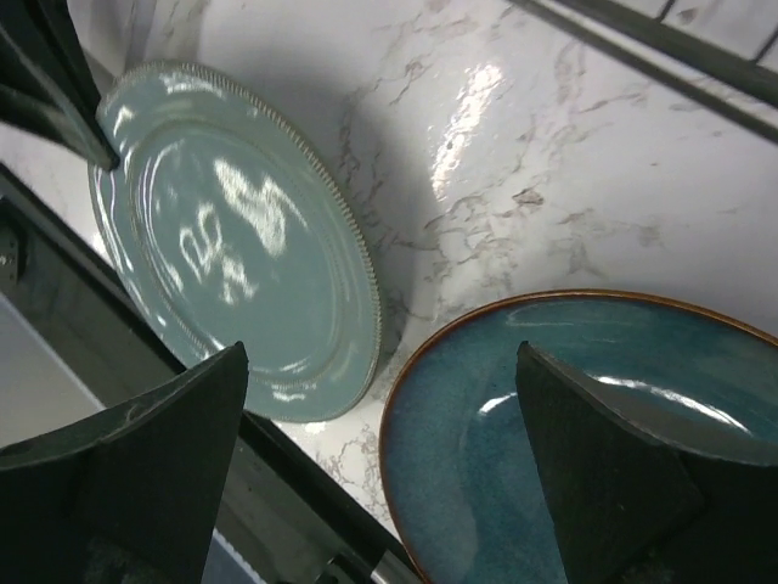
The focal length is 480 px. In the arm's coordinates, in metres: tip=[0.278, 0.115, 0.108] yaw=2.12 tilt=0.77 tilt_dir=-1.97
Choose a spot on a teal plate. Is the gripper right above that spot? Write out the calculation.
Teal plate: pixel (231, 245)
Going straight down, the gripper lands at: (481, 289)
Error right in the picture ≈ -0.146 m
Error up in the picture ≈ 0.014 m
Picture right, in the arm's axes = (cos(yaw), sin(yaw)) = (cos(2.12), sin(2.12)) = (-0.522, 0.853)
Picture up, in the arm's axes = (-sin(yaw), cos(yaw)) = (-0.853, -0.522)
Move = error right · picture right + error up · picture up = -0.146 · (-0.522, 0.853) + 0.014 · (-0.853, -0.522) = (0.064, -0.132) m
Goal = tip + move = (0.278, 0.115) + (0.064, -0.132) = (0.342, -0.017) m
Length of the move = √(0.064² + (-0.132)²) = 0.147 m
Lined up (within 0.02 m)? 0.147 ≥ 0.02, so no
